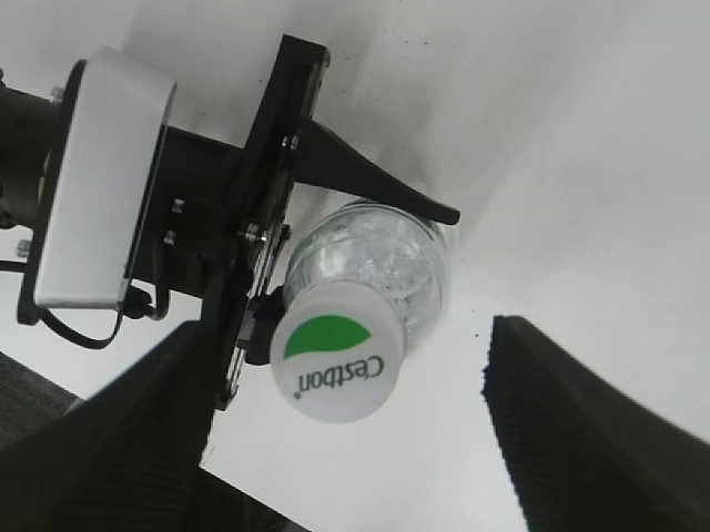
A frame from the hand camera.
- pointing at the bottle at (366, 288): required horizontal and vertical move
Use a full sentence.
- The lateral and vertical move bringing the gripper in line with the bottle at (366, 288) is 0.004 metres to the right and 0.003 metres up.
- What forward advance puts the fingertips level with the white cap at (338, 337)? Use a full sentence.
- The forward offset of the white cap at (338, 337) from the gripper's fingertips along the gripper's axis is 0.010 metres.
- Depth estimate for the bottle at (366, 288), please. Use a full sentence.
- The camera is separated from the bottle at (366, 288) by 0.144 metres.
